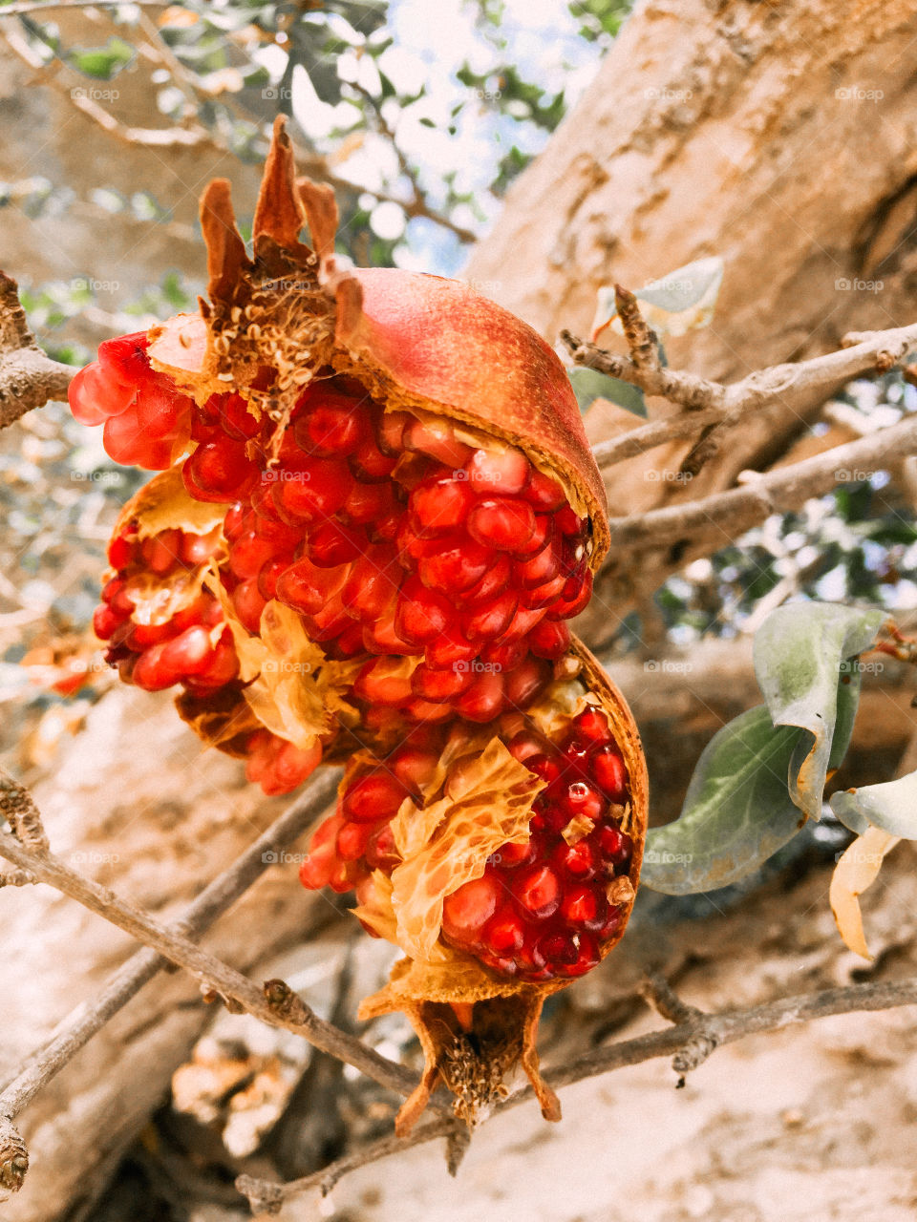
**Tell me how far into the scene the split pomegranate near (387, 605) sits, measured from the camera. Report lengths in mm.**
190

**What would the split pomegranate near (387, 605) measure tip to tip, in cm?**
15.5

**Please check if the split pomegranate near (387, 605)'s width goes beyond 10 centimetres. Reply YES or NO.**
NO

